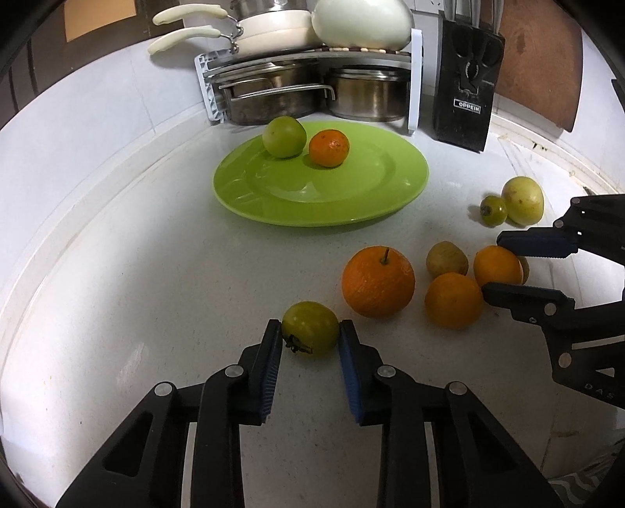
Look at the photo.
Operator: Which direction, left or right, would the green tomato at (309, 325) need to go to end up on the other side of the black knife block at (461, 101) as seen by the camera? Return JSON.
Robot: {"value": "right"}
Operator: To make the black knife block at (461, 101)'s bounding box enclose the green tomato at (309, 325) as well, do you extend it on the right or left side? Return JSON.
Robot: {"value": "left"}
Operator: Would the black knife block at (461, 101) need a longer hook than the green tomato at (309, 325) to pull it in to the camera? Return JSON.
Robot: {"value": "yes"}
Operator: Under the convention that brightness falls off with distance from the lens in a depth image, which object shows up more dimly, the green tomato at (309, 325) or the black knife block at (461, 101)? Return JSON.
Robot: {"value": "the black knife block"}
